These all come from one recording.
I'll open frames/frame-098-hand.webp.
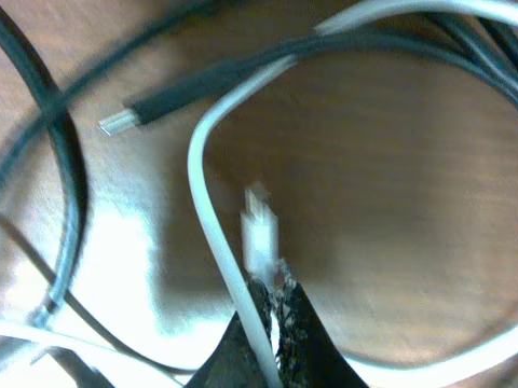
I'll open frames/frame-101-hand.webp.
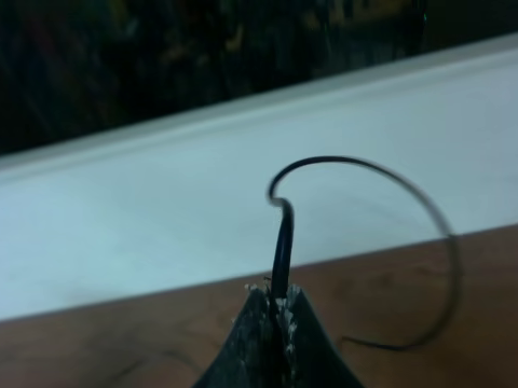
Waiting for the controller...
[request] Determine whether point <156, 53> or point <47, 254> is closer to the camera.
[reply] point <156, 53>
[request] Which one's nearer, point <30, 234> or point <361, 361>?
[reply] point <361, 361>
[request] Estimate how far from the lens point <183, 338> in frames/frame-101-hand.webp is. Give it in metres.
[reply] 0.701
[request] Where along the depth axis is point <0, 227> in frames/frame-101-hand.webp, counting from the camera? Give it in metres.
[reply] 0.704
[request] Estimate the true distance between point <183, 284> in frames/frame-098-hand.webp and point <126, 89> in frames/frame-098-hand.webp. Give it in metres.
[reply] 0.058
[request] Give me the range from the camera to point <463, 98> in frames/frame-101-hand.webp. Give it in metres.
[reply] 0.549
